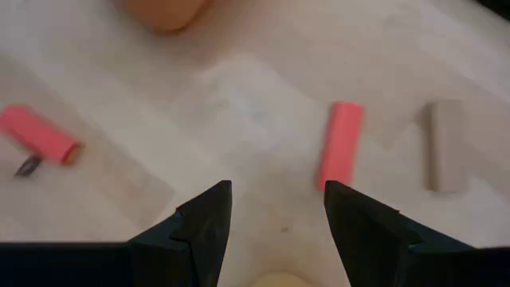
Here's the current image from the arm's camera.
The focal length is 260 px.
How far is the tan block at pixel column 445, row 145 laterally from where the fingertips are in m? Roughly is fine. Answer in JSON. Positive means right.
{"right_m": 0.15}
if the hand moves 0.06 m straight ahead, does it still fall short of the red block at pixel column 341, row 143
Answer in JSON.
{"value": true}
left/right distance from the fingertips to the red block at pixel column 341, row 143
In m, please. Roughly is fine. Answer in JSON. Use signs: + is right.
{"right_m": 0.06}
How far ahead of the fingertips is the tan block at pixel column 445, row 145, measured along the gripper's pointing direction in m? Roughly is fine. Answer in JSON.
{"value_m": 0.11}
